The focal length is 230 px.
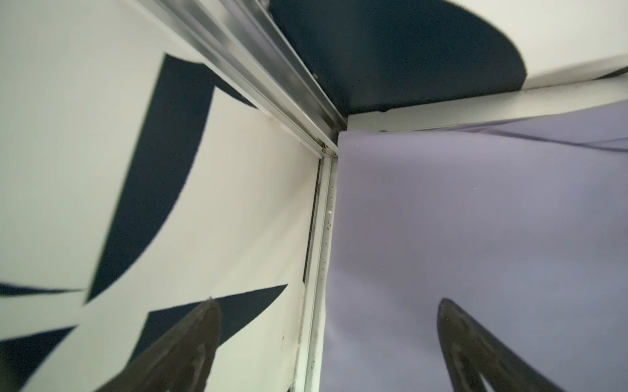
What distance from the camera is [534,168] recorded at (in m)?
0.114

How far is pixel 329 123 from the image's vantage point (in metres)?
0.209

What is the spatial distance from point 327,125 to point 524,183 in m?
0.147

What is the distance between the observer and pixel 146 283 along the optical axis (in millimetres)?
119

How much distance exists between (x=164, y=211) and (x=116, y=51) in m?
0.074

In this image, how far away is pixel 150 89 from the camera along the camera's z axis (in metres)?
0.117

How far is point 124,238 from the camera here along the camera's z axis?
0.364ft

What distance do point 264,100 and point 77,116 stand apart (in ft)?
0.337

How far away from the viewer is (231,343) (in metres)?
0.161

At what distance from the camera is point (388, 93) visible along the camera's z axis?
17.3 centimetres

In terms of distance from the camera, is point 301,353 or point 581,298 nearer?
point 581,298

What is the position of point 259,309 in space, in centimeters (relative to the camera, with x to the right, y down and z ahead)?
(-4.3, 8.4, 18.4)

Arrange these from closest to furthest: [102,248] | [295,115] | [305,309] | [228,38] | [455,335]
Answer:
1. [455,335]
2. [102,248]
3. [228,38]
4. [295,115]
5. [305,309]

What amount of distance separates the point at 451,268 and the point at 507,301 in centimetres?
2.6

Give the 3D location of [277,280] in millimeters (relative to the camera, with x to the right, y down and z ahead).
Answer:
(-31, 69, 202)

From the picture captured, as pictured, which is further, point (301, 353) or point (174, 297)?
point (301, 353)

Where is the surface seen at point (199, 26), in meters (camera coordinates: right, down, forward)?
(-0.062, -0.086, 0.121)

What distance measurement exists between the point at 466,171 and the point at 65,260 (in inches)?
7.68

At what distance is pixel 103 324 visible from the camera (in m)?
0.106

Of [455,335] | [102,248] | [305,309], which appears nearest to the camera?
[455,335]

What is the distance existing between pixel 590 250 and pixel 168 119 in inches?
8.58

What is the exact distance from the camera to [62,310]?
0.096 meters

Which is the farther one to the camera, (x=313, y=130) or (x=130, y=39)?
(x=313, y=130)
